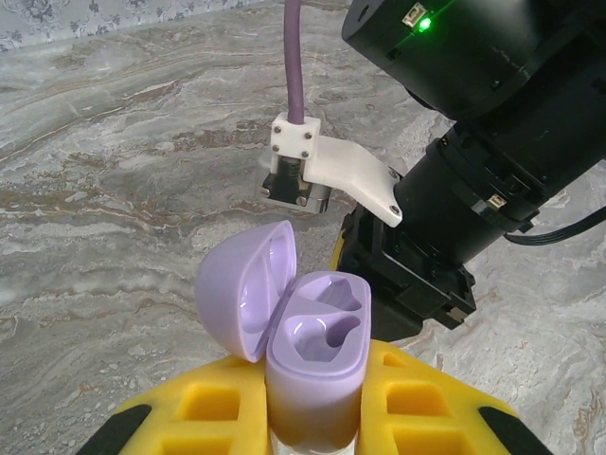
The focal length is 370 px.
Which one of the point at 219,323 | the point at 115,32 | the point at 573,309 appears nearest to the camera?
the point at 219,323

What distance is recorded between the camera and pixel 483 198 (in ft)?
0.542

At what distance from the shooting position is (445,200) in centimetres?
17.3

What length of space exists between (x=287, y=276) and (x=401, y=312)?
0.393 feet

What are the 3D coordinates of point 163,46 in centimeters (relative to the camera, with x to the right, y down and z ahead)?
(-17.9, -22.5, 45.7)

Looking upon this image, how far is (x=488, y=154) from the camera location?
0.522ft

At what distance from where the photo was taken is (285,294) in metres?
0.089

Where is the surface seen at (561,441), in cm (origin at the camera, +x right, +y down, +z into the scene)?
(19.1, 16.1, 27.7)

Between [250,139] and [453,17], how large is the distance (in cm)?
29.5

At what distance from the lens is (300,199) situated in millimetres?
191

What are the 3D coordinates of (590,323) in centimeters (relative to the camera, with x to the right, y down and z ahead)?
(27.3, 9.2, 35.5)

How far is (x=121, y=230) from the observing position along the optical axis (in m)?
0.293

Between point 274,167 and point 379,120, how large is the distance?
32.9 centimetres

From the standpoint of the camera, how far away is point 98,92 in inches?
15.02

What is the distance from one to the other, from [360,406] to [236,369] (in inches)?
0.99

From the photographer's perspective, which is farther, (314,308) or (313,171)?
(313,171)

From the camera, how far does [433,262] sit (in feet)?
0.608

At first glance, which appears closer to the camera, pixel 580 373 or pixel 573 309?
pixel 580 373

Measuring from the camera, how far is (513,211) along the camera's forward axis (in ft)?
0.544

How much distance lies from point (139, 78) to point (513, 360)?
46.6 cm

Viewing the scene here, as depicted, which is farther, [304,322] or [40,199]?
[40,199]

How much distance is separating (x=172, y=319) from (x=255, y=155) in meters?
0.187

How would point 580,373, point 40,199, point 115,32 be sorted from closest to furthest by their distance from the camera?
1. point 40,199
2. point 580,373
3. point 115,32
